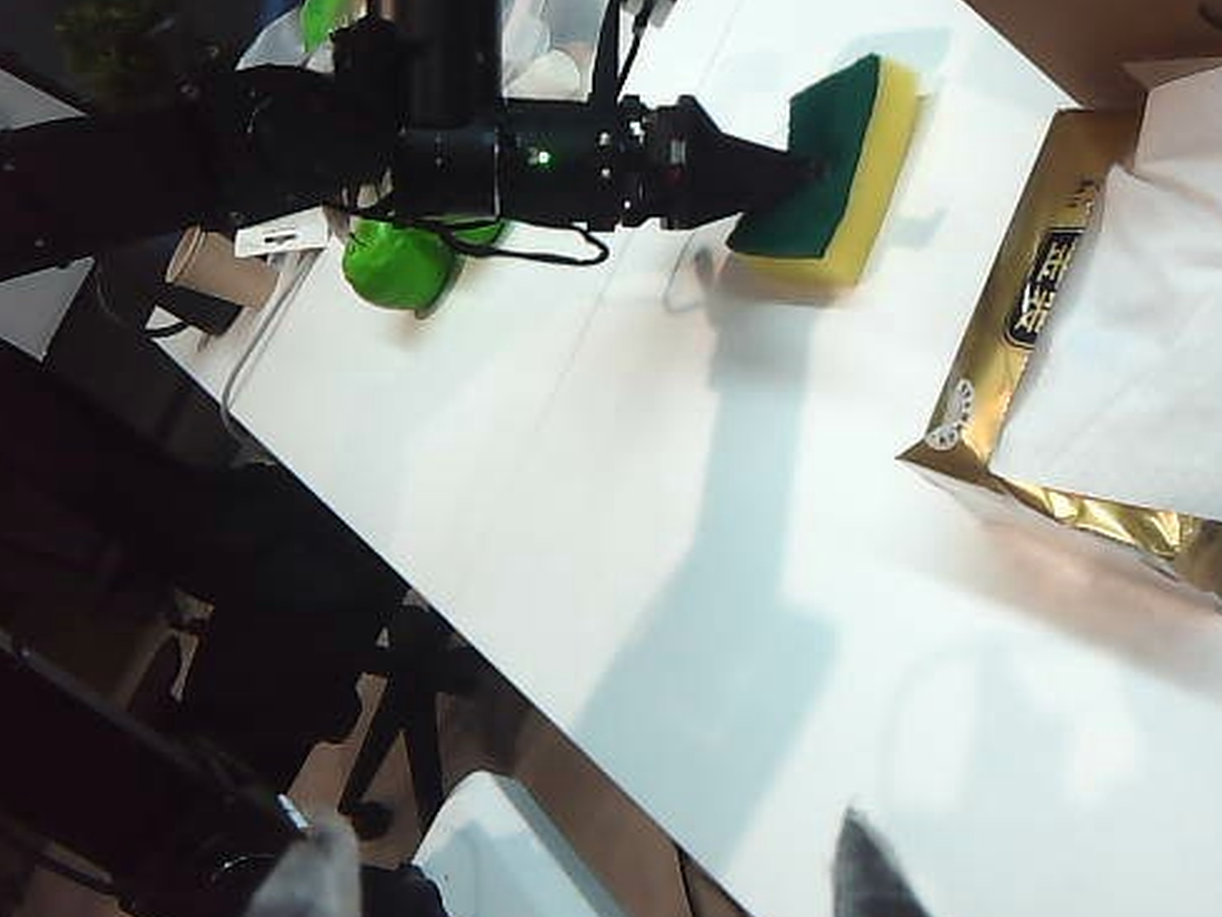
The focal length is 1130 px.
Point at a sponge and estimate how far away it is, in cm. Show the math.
Location: (853, 118)
Endpoints: (785, 278), (885, 57)
Size in the image = √((885 - 785)² + (278 - 57)²) = 243 px
Actual size ≈ 11.1 cm
Depth = focal length · actual size / size in the image = 1130 · 11.1 / 243 = 51.6 cm
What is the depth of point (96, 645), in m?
3.589
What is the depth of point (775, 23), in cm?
67.7
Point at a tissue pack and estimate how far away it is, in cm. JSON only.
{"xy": [1198, 553], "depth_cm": 30.9}
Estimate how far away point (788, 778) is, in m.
0.432
